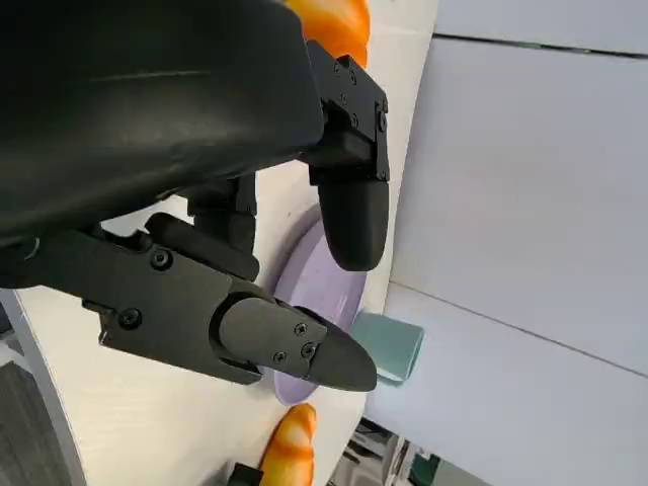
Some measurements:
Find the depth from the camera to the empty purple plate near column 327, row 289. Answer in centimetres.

Looks like 43.6 centimetres.

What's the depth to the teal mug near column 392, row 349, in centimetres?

Roughly 56.1 centimetres.

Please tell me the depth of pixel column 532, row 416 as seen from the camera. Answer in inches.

The depth is 26.1 inches.

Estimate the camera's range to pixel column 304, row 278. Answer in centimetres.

Around 37.3 centimetres.

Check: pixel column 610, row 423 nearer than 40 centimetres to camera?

no

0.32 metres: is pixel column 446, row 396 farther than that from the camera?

yes

